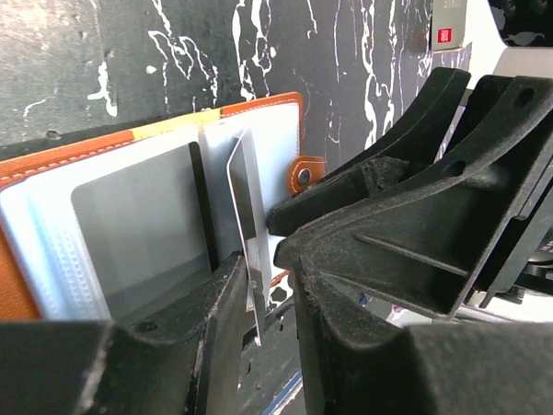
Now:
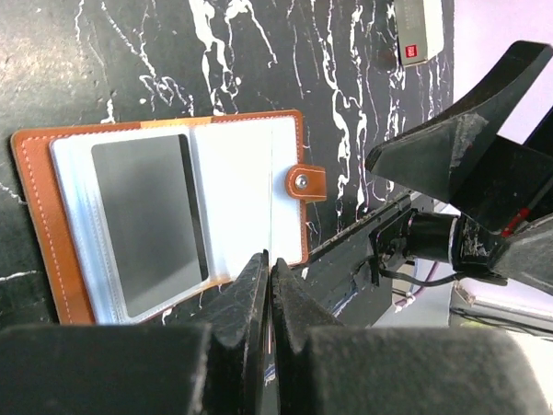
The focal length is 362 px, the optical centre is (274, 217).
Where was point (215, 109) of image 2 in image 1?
[243, 88]
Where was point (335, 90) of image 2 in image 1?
[370, 74]
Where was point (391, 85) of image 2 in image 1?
[419, 72]
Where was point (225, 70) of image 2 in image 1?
[259, 35]
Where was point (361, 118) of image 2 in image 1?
[389, 109]
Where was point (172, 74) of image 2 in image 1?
[193, 33]
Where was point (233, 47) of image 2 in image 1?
[270, 5]
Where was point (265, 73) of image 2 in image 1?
[303, 45]
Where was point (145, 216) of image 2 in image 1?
[149, 241]
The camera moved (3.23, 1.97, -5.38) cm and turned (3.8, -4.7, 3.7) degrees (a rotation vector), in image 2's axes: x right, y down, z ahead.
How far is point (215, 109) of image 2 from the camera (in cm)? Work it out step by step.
In image 1: (243, 88)
Lens distortion: small
Corrected for the turn = (243, 88) rotated by (-3.8, 4.7, -3.7) degrees = (266, 116)
Shift in x = 266 − 215 = 51 px
Pixels from centre = 266 − 274 = -8 px
Depth = (focal length × move right − pixels from centre × move ahead) / shift = (362 × 3.23 − (-8) × (-5.38)) / 51 = (1169.26 − 43.04) / 51 = 1126.22 / 51 = 22.1 cm
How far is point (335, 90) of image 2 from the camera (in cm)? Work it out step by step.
In image 1: (370, 74)
Lens distortion: small
Corrected for the turn = (370, 74) rotated by (-3.8, 4.7, -3.7) degrees = (391, 91)
Shift in x = 391 − 335 = 56 px
Pixels from centre = 391 − 274 = 117 px
Depth = (focal length × move right − pixels from centre × move ahead) / shift = (362 × 3.23 − 117 × (-5.38)) / 56 = (1169.26 − (-629.46)) / 56 = 1798.72 / 56 = 32.1 cm
